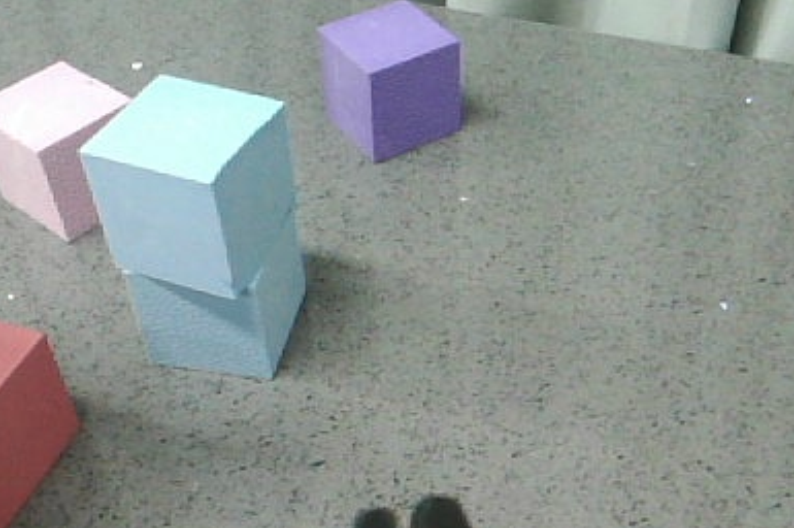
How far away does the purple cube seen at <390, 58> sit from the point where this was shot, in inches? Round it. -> 22 inches
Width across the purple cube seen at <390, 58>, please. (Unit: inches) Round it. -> 3 inches
